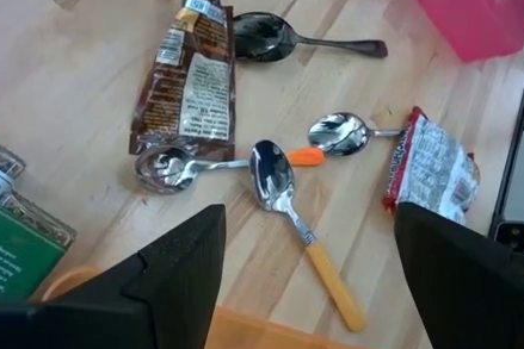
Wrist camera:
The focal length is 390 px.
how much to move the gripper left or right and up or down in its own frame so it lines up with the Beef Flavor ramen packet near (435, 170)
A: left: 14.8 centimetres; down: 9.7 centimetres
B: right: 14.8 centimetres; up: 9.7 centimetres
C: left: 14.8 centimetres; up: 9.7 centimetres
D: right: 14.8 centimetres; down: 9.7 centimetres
D
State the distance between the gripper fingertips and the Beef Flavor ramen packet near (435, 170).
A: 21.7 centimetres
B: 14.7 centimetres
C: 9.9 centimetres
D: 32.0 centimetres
D
